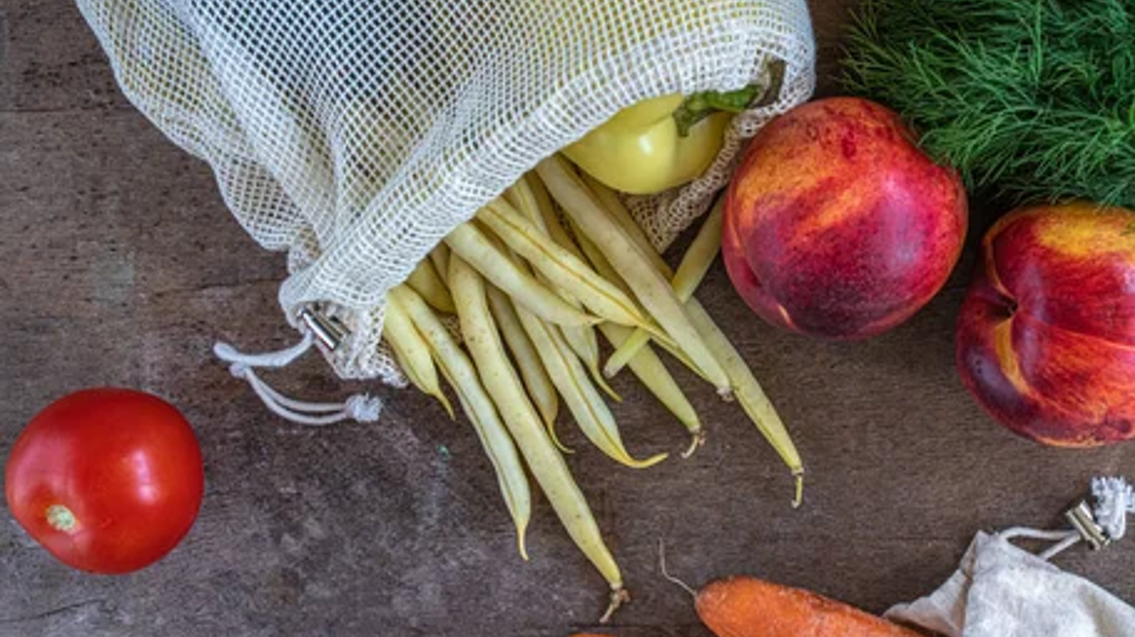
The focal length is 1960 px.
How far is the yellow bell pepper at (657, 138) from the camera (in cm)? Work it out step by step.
Edge pixels: (593, 179), (730, 111)
True span ≈ 4.4 cm
Span in pixels = √((730 - 593)² + (179 - 111)²) = 153 px
Distance = focal length · true span / span in pixels = 1960 · 4.4 / 153 = 56.4 cm
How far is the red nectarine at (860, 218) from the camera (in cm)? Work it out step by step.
Edge pixels: (723, 219), (969, 221)
True span ≈ 7.0 cm
Span in pixels = √((969 - 723)² + (221 - 219)²) = 246 px
Distance = focal length · true span / span in pixels = 1960 · 7.0 / 246 = 55.8 cm
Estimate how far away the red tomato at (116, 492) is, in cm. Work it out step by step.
Edge pixels: (3, 480), (205, 480)
True span ≈ 5.9 cm
Span in pixels = 205 - 3 = 202 px
Distance = focal length · true span / span in pixels = 1960 · 5.9 / 202 = 57.2 cm
